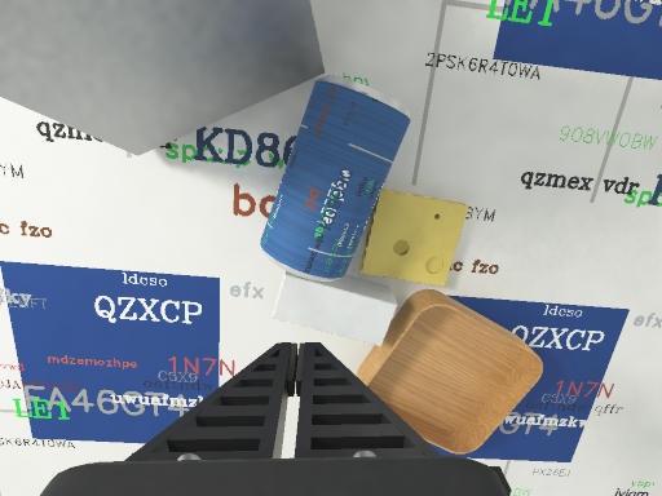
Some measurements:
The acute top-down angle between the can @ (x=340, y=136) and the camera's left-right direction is 69 degrees.
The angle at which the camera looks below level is 73 degrees.
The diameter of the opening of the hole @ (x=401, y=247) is 0.013 m.
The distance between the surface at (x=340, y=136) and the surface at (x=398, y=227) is 0.101 m.
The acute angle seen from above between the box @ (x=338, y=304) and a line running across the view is 17 degrees.
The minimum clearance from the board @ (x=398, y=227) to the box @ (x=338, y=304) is 0.008 m.
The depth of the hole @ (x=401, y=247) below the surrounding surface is 0.005 m.
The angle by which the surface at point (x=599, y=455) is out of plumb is 90 degrees.
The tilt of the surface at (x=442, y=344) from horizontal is 0 degrees.
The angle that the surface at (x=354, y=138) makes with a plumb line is 89 degrees.
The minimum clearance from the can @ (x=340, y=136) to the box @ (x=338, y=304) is 0.009 m.
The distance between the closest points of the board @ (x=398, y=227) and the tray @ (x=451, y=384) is 0.008 m.
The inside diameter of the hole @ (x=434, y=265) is 0.015 m.
